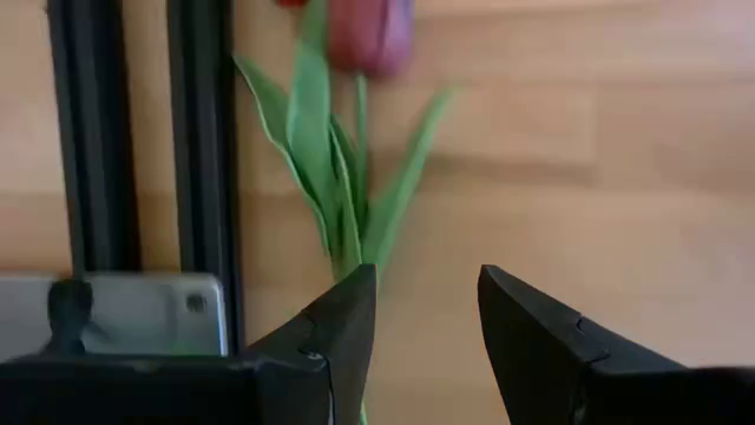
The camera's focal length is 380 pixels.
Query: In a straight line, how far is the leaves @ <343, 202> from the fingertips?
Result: 7.1 centimetres.
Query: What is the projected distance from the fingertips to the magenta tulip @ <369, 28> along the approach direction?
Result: 6.7 centimetres.
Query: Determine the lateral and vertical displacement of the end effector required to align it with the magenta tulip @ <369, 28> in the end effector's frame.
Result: Left by 1.5 centimetres / up by 7.3 centimetres.
